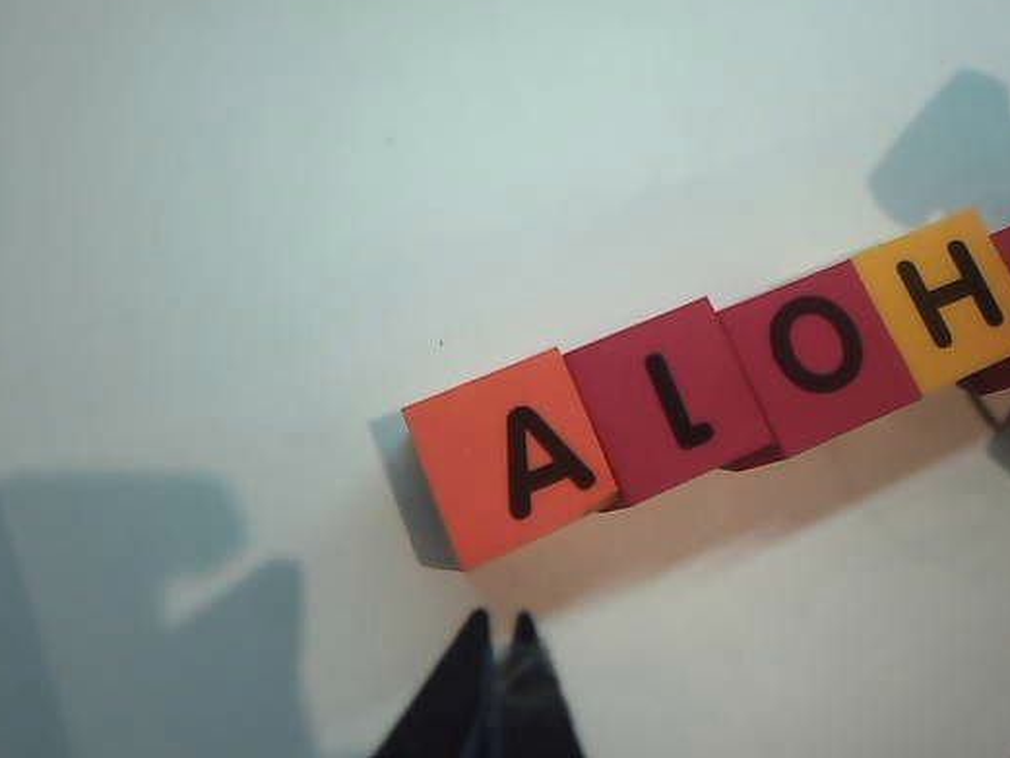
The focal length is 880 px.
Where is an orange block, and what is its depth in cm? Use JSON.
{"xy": [514, 462], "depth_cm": 26.4}
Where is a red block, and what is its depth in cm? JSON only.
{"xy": [665, 390], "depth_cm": 27.6}
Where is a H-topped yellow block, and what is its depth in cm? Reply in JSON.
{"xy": [948, 301], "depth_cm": 29.7}
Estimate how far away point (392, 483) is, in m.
0.308
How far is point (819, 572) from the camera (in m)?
0.317
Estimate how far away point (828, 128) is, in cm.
37.0
